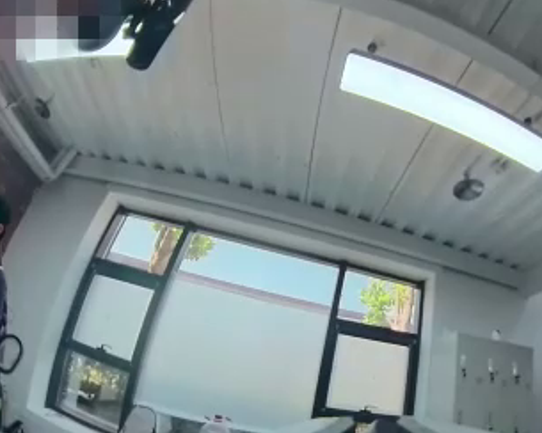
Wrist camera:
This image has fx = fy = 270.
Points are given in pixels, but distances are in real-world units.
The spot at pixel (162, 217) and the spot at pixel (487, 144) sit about 2.99 m from each other.
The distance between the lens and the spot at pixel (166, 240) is 2.96 m.
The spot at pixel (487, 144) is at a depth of 1.09 m.
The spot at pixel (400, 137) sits 1.70 m from the camera.
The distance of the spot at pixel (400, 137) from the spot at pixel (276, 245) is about 1.65 m.
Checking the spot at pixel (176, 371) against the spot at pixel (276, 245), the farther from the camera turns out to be the spot at pixel (276, 245).
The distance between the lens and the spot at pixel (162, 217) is 3.08 m.
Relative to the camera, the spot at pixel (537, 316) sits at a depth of 1.94 m.
